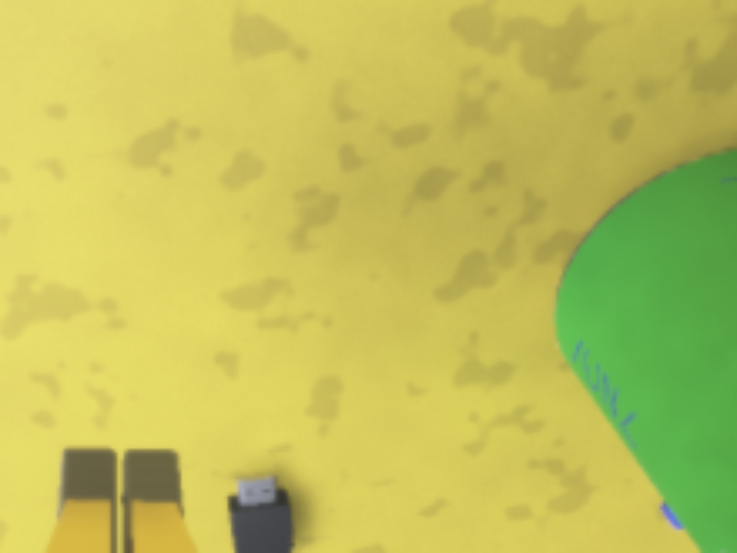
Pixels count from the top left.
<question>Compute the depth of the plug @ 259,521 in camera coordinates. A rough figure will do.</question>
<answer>20 centimetres.</answer>
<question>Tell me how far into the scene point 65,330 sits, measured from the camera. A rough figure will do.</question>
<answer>17 centimetres.</answer>
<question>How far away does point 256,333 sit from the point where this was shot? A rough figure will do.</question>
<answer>18 centimetres.</answer>
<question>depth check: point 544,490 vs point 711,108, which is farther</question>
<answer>Point 544,490.</answer>
